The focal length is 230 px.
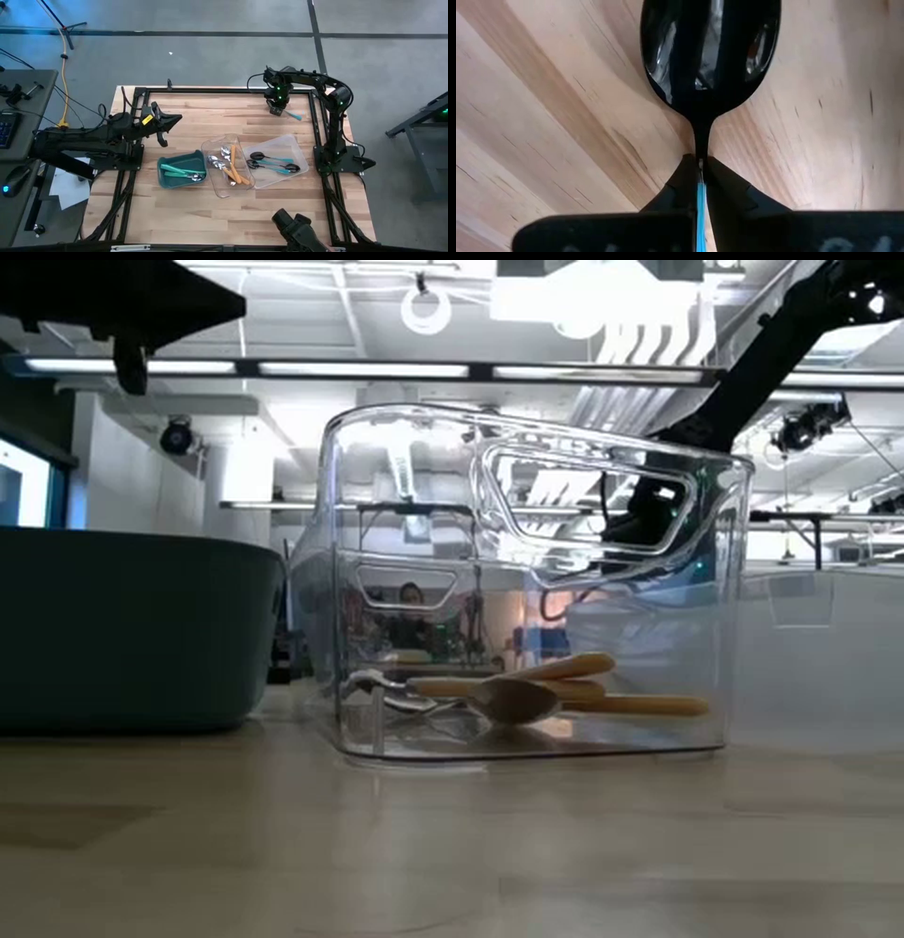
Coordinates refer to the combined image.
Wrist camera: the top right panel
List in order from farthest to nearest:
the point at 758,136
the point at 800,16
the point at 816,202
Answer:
the point at 816,202 > the point at 758,136 > the point at 800,16

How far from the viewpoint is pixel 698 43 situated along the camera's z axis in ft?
0.233

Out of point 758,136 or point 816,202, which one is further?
point 816,202

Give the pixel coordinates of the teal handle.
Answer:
[700,215]

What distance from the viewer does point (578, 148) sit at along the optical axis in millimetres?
94

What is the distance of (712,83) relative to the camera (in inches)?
3.01

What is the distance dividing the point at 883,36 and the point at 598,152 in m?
0.111

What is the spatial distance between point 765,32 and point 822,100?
3.6cm

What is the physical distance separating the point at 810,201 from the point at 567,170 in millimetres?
117

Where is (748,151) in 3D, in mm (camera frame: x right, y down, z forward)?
(27, 11, 96)

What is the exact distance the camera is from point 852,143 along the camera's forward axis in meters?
0.094

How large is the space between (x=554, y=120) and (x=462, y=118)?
35 mm

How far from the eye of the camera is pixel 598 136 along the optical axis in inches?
3.61

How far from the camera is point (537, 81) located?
3.13 inches

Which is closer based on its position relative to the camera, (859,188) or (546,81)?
(546,81)

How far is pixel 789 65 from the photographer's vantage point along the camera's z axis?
3.05 inches

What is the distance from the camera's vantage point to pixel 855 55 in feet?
0.248

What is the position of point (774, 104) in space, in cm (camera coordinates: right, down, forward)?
(3.4, -0.8, 8.5)
